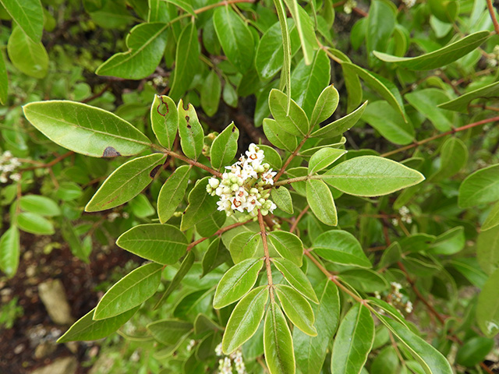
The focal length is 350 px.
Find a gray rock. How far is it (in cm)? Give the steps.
Position in the image: (55, 301)
Edge pixels: (46, 281), (66, 324)
Size in pixels = √((66 - 46)² + (324 - 281)²) = 47 px
Actual size ≈ 6.9 cm
Distance from the camera = focal length × actual size / size in pixels = 350 × 6.9 / 47 = 51.4 cm
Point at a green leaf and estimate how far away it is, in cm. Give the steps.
Position in the image: (85, 128)
Edge pixels: (23, 108), (149, 146)
Size in pixels = √((149 - 23)² + (146 - 108)²) = 132 px
Actual size ≈ 3.5 cm
Distance from the camera = focal length × actual size / size in pixels = 350 × 3.5 / 132 = 9.3 cm
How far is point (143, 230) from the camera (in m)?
0.108
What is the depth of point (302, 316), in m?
0.099
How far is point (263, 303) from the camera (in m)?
0.101
